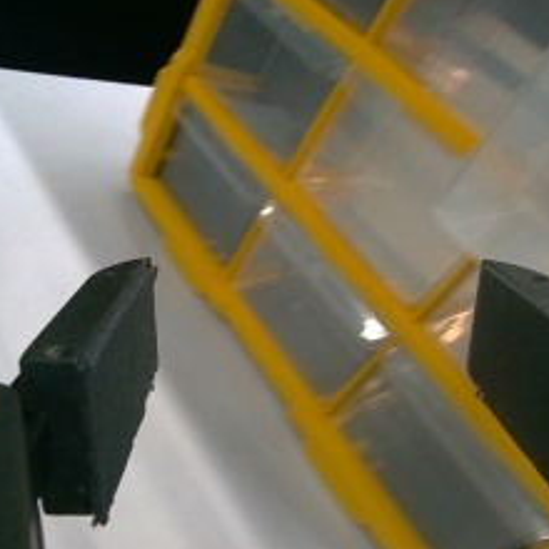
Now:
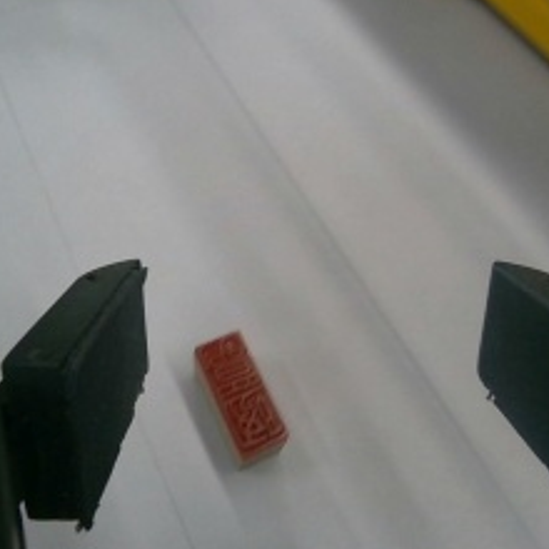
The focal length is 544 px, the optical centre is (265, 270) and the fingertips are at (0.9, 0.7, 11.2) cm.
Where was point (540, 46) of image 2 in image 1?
[262, 367]
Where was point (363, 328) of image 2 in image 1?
out of view
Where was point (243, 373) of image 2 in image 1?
out of view
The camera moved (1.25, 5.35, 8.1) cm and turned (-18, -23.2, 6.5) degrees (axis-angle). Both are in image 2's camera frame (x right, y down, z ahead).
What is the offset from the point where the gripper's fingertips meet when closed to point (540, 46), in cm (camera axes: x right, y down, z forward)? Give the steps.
In image 1: (262, 367)
Lens distortion: small
With the camera's turn undone = (262, 367) rotated by (18, 23.2, -6.5) degrees = (497, 180)
Parallax in y = 180 - 46 = 134 px
Pixels from centre = 180 - 270 = -90 px
Depth = (focal length * move down - pixels from centre * move ahead) / parallax = (544 * 5.35 - (-90) * 8.1) / 134 = (2910.4 - (-729)) / 134 = 3639.4 / 134 = 27.2 cm
Right of the camera ≈ 13.9 cm
Down from the camera ≈ -11.3 cm
From the fingertips = (right, down, depth) - fingertips = (13.9, -11.3, 27.2) - (0.9, 0.7, 11.2) = (13.0, -12.0, 16.0) cm
Between the fingers? no
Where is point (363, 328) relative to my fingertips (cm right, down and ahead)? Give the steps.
In image 1: out of view, so can't triangulate
Depth by eye ≈ 19.7 cm
Right of the camera = (x - centre x) * depth / focal length = (363 - 265) * 19.7 / 544 = 3.5 cm
Down from the camera = (y - centre y) * depth / focal length = (328 - 270) * 19.7 / 544 = 2.1 cm
From the fingertips = (right, down, depth) - fingertips = (3.5, 2.1, 19.7) - (0.9, 0.7, 11.2) = (2.6, 1.4, 8.5) cm
Between the fingers? no
